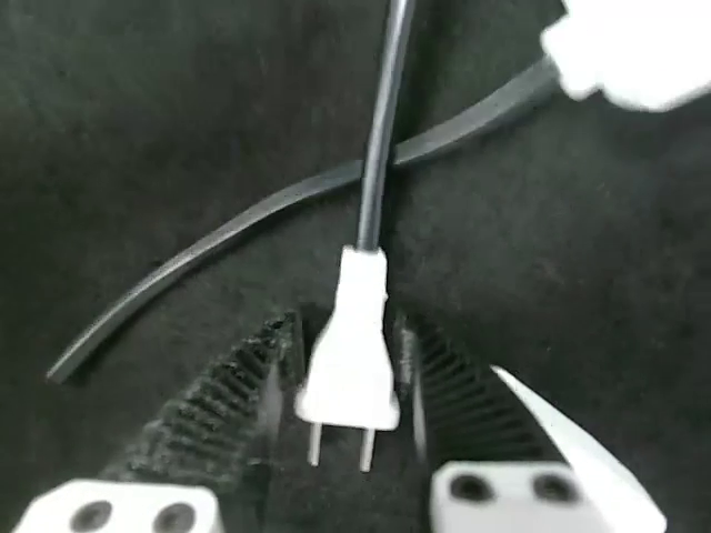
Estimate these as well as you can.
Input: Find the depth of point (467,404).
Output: around 9.5 cm
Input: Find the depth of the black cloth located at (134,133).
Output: around 11.7 cm
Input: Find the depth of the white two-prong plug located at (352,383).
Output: around 11.5 cm
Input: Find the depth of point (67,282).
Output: around 12.6 cm
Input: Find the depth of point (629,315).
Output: around 11.6 cm
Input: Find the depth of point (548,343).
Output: around 11.9 cm
